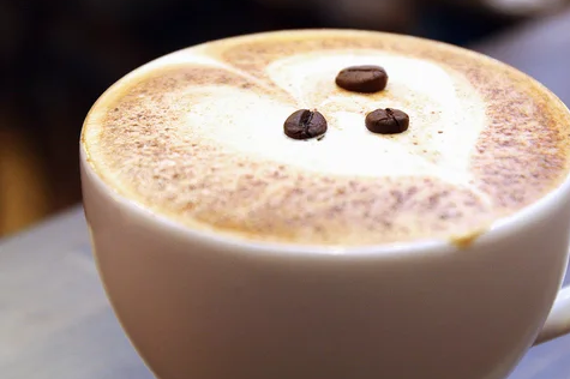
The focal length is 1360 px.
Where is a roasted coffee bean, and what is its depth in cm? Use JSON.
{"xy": [363, 79], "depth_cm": 29.2}
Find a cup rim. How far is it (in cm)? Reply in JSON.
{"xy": [346, 252], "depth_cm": 24.0}
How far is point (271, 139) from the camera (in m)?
0.27
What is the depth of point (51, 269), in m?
0.36
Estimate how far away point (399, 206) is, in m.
0.25
